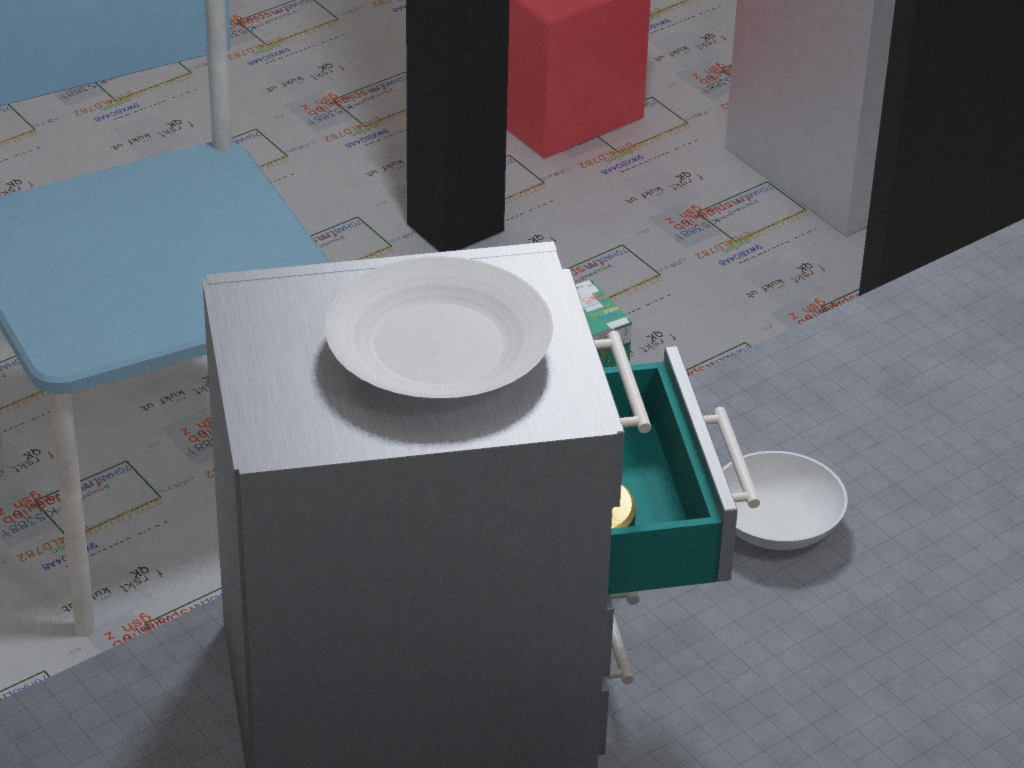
What's the distance from my viewpoint to the bowl seen at (788, 500)? [centimetres]
The z-distance from the camera to the bowl seen at (788, 500) is 284 cm.
Is the surface at (904, 491) farther from the camera than the plate seen at (439, 327)? True or false?
true
Estimate the camera's range to the surface at (574, 156). [centimetres]
The camera sees the surface at (574, 156) at a depth of 478 cm.
How far does the camera sit from the surface at (543, 722)? [centimetres]
Relative to the camera, the surface at (543, 722) sits at a depth of 248 cm.
How long would a straight line from the surface at (411, 712) to the bowl seen at (788, 500) be? [centimetres]
The 3D distance between the surface at (411, 712) and the bowl seen at (788, 500) comes to 57 cm.
